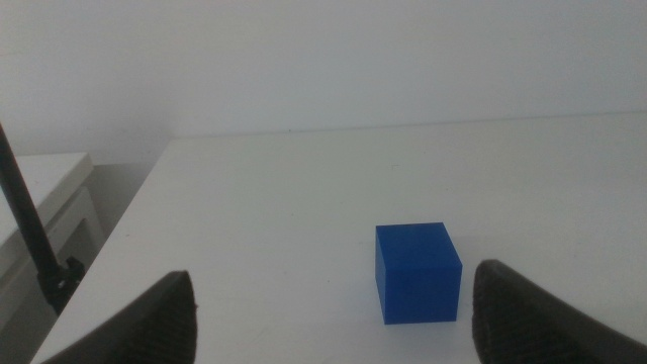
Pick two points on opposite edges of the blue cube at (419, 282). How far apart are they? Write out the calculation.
Physical size ~ 6.8 cm
Endpoints: (416, 223), (421, 322)
Apparent size = sqrt((421 - 416)**2 + (322 - 223)**2) = 99 px
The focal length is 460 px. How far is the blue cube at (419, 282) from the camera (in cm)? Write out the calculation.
Depth = focal length * physical size / apparent size = 460 * 6.8 / 99 = 31.6 cm
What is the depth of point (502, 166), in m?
0.515
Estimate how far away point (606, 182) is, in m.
0.472
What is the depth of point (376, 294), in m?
0.349
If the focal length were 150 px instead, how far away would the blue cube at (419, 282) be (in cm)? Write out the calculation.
Depth = focal length * physical size / apparent size = 150 * 6.8 / 99 = 10.3 cm
